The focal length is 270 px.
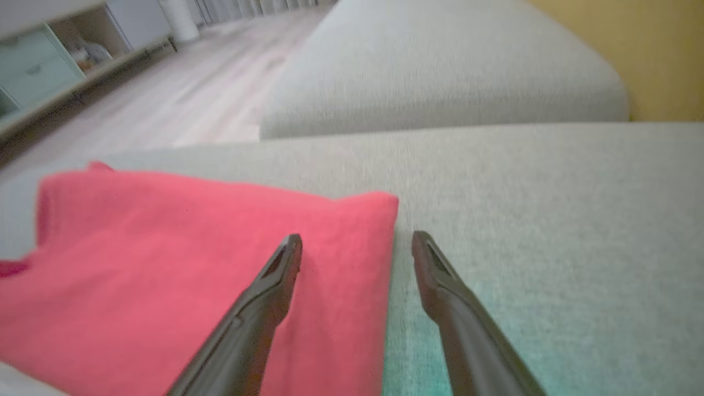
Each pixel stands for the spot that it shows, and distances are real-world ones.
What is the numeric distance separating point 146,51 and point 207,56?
0.876 metres

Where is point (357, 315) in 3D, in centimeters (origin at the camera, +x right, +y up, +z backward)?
(0.2, -3.8, -11.0)

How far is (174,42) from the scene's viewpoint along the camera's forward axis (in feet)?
7.786

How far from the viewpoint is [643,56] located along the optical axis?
347 millimetres

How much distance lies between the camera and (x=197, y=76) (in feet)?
5.733

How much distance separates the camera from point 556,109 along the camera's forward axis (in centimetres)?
34.2

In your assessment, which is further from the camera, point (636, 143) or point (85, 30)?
point (85, 30)

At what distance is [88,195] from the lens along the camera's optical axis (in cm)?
15.1

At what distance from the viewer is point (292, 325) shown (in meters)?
0.109

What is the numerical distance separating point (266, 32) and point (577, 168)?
110.69 inches

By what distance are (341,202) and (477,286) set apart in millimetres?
77

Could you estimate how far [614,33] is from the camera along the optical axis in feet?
1.304

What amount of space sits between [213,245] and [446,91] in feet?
1.161

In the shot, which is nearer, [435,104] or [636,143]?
[636,143]

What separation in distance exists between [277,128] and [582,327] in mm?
419

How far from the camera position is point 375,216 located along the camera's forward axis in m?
0.135

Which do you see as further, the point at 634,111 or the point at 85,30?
the point at 85,30

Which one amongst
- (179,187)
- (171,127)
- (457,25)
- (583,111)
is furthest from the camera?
(171,127)

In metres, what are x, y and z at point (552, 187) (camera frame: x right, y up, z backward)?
(0.125, 0.020, -0.168)

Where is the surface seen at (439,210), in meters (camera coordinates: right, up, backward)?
(0.053, 0.006, -0.164)

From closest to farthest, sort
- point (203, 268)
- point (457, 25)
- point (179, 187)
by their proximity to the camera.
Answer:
point (203, 268)
point (179, 187)
point (457, 25)

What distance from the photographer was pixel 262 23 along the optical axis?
2.575m

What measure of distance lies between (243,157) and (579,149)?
0.922ft
